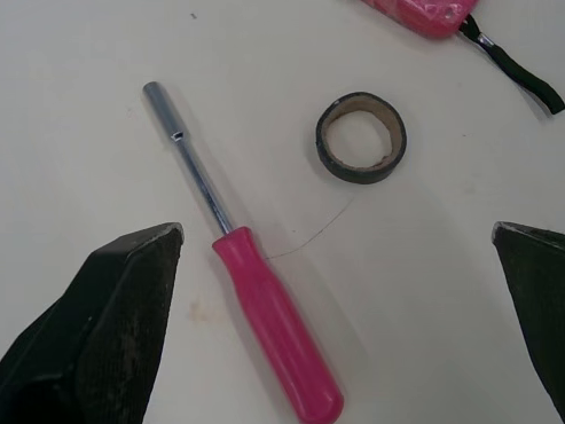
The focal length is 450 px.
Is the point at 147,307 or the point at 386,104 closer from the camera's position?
the point at 147,307

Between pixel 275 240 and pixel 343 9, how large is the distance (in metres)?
0.129

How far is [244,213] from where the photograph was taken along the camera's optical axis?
0.217 m

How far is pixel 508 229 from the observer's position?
96mm

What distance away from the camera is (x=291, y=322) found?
0.622 ft

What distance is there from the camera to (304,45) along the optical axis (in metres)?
0.233

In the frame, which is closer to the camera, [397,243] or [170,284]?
[170,284]

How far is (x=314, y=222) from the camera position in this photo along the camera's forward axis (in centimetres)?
21.4

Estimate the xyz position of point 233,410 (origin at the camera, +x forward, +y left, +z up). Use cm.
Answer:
(19.8, 2.1, -8.6)

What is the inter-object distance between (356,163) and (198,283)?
0.094m

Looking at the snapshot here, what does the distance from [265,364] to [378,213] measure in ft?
0.282

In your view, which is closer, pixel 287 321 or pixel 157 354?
pixel 157 354

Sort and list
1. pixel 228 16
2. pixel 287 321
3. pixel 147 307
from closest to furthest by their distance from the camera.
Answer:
1. pixel 147 307
2. pixel 287 321
3. pixel 228 16

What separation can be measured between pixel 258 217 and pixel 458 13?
0.462ft

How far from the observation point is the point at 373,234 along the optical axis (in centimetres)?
21.1

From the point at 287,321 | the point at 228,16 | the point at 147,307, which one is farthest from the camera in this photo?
the point at 228,16

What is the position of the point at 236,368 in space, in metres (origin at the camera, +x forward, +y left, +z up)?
(0.201, 0.020, -0.069)

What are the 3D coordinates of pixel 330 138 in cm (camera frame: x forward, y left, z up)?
(22.1, -2.4, 3.7)

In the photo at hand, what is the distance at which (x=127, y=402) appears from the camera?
73 mm

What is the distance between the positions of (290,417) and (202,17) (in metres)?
0.205

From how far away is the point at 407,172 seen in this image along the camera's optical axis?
0.216 meters

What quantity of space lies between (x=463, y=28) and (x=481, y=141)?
0.060 metres

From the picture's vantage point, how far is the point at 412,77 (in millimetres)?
225
